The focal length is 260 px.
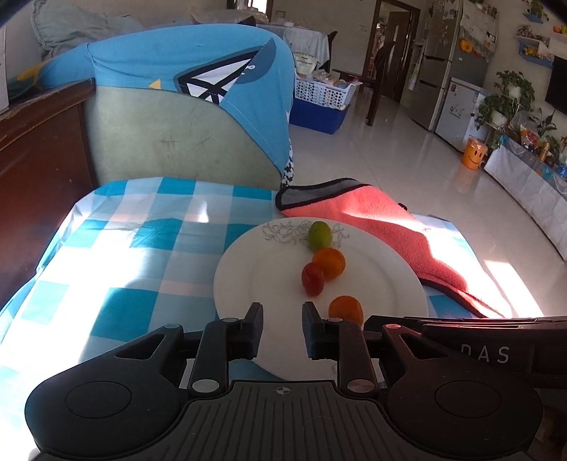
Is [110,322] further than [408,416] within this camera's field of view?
Yes

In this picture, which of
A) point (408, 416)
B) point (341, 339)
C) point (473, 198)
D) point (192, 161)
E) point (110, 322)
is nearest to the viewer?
point (408, 416)

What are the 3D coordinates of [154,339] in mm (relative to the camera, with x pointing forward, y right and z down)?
(87, -49, 35)

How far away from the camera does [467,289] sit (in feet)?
0.83

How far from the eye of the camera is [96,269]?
234 millimetres

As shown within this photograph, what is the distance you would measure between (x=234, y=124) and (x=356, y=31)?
464.9cm

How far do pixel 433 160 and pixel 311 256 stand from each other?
77.50 inches

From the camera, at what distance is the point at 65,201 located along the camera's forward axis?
0.28m

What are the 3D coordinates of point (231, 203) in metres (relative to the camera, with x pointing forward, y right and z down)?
(0.353, -0.072, -0.056)

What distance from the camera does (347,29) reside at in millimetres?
3222

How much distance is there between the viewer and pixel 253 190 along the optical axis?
0.38 metres

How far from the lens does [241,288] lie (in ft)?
0.76

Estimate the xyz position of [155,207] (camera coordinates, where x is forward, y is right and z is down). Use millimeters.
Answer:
(327, -175, -51)

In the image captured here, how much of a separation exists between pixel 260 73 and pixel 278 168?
14.7 centimetres

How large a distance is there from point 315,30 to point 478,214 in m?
2.03

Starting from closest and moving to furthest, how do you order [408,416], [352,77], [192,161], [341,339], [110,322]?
1. [408,416]
2. [341,339]
3. [110,322]
4. [192,161]
5. [352,77]

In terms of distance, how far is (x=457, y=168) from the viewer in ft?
5.75

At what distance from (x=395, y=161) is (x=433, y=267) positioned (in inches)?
58.05

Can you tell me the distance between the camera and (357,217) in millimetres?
334

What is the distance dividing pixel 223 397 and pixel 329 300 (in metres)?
0.19

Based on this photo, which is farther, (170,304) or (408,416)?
(170,304)

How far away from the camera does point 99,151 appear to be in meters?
0.33

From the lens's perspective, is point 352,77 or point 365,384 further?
point 352,77
